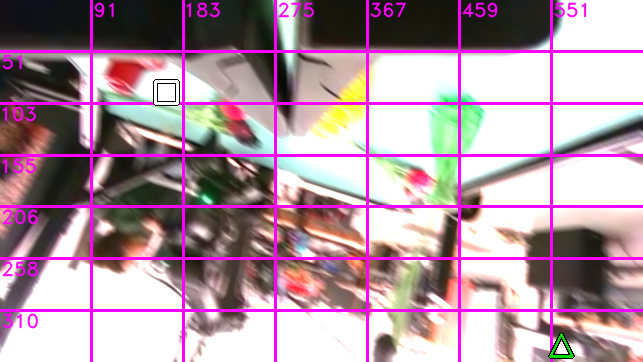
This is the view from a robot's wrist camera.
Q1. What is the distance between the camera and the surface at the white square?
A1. That's 0.56 m.

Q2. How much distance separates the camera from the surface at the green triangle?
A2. That's 3.45 m.

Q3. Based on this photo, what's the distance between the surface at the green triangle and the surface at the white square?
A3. They're about 4.51 m apart.

